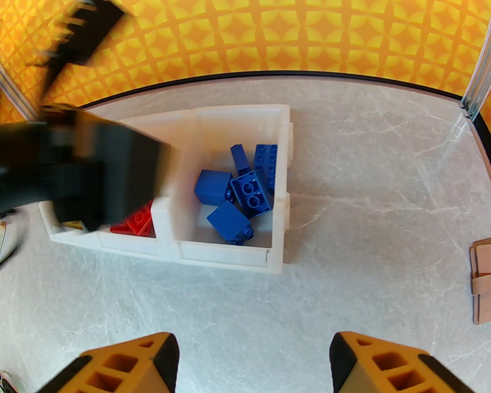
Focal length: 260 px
1.6 cm of clearance, enough for the blue brick at pixel <232, 225>? Answer in JSON.
Answer: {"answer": false}
how big is the blue brick at pixel <232, 225> lengthwise
Give it in centimetres. Answer in JSON.
Answer: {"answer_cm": 4.7}
depth of the blue brick at pixel <232, 225>
Give it in centimetres. Answer in JSON.
Answer: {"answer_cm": 27.1}
